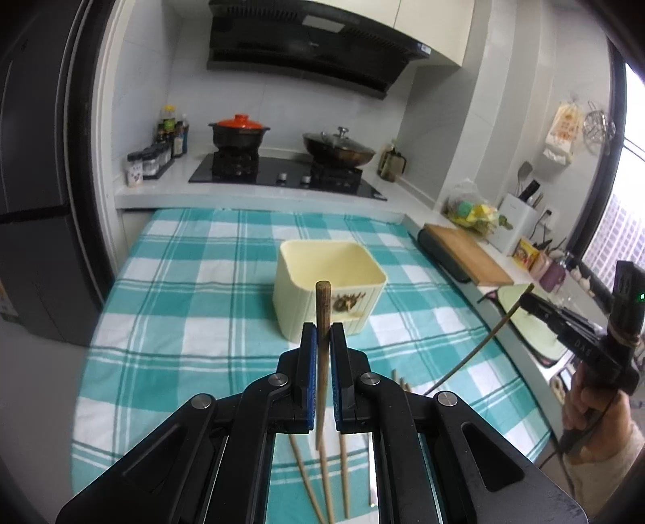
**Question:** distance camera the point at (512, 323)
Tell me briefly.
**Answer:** The camera is separated from the point at (512, 323) by 0.456 m.

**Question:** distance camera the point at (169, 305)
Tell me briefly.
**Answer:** The camera is separated from the point at (169, 305) by 0.383 m.

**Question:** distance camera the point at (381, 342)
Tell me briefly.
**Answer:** The camera is separated from the point at (381, 342) by 0.436 m.

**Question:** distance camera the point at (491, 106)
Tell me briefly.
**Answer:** The camera is separated from the point at (491, 106) by 0.722 m.

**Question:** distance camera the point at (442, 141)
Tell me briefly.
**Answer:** The camera is separated from the point at (442, 141) by 0.909 m.

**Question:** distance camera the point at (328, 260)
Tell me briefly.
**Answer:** The camera is separated from the point at (328, 260) by 0.462 m.

